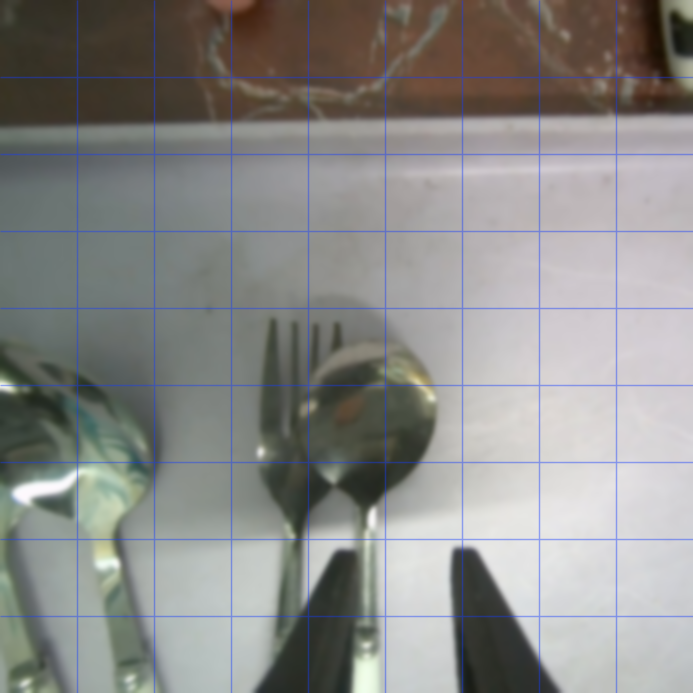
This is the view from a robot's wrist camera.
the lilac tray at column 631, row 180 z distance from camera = 10.8 centimetres.
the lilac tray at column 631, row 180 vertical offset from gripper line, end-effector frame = Up: 7.7 centimetres.
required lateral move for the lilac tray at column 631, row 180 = Right.
